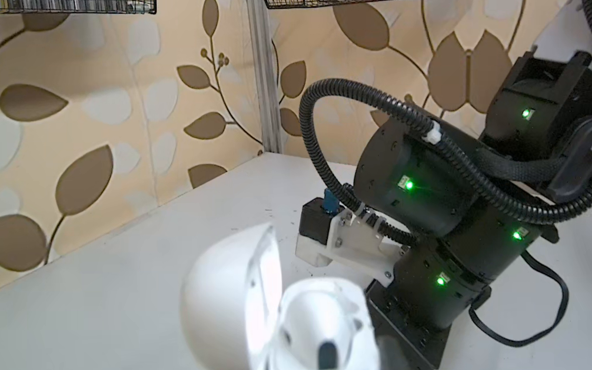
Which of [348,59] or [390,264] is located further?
[348,59]

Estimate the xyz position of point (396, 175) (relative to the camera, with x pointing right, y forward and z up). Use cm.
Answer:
(6.3, 24.1, 0.7)

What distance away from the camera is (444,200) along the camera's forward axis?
0.249m

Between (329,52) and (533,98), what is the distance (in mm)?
627

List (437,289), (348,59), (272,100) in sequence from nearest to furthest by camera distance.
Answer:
(437,289) → (348,59) → (272,100)

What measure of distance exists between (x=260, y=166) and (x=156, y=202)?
0.216 m

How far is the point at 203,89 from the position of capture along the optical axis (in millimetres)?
808

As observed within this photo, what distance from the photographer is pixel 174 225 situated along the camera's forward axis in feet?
2.183

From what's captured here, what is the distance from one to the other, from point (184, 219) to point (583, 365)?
1.820 ft

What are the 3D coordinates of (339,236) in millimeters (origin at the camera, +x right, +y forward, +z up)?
(39, 348, -40)

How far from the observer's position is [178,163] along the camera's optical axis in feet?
2.593

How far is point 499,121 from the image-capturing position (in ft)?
0.844

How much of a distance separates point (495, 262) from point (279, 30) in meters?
0.749

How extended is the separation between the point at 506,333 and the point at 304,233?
0.705 feet

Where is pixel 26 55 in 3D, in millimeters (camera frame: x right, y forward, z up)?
(-371, 561, 172)

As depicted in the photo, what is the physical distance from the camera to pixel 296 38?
33.99 inches

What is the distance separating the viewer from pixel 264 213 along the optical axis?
0.659 meters

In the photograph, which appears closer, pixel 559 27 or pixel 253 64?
pixel 559 27

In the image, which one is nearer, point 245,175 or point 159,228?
point 159,228

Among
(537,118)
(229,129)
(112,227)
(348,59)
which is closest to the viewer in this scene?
(537,118)

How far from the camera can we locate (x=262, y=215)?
0.654m

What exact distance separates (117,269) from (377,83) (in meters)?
0.546

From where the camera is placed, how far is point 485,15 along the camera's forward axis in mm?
616
